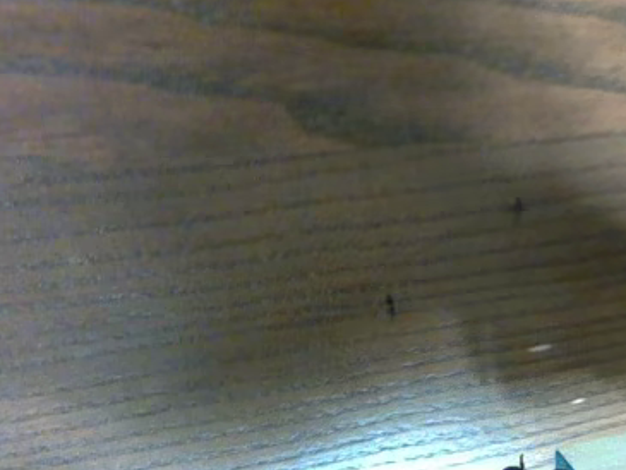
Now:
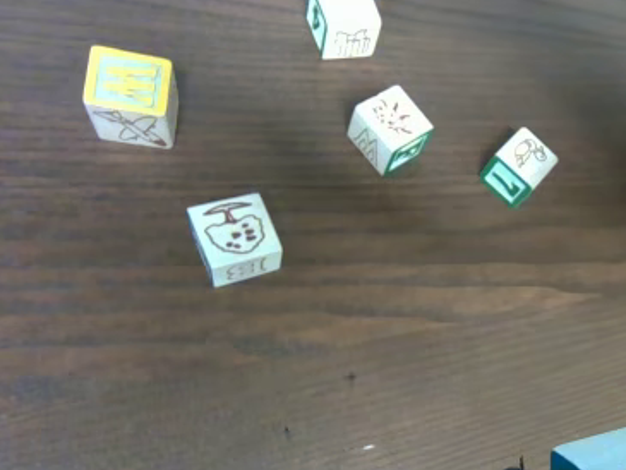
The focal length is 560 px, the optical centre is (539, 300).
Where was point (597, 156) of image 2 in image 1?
out of view
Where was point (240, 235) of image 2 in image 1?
out of view
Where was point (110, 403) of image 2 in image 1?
[30, 209]
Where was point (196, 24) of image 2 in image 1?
out of view
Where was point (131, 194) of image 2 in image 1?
out of view
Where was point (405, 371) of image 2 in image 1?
[618, 208]
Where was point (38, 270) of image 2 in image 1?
out of view
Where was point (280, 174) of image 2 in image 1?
out of view
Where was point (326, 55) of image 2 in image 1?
out of view
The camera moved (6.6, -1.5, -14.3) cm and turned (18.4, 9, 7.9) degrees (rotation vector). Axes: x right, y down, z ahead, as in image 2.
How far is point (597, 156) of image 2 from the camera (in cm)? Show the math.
Same point in image 1: out of view, so can't triangulate
Depth by eye ≈ 39.1 cm
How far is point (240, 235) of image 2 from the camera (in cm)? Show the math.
Same point in image 1: out of view, so can't triangulate
Depth by eye ≈ 24.4 cm
